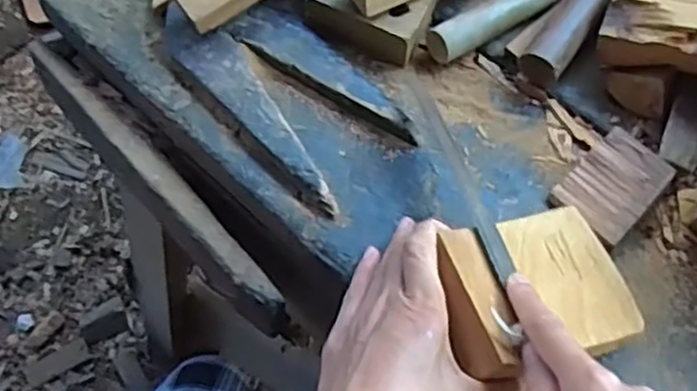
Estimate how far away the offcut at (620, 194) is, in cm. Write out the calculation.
Edge pixels: (658, 155), (594, 231)
Actual size ≈ 6.7 cm
Size in pixels = √((658 - 594)² + (231 - 155)²) = 99 px
Focal length ≈ 700 px
Depth = focal length × actual size / size in pixels = 700 × 6.7 / 99 = 47.4 cm
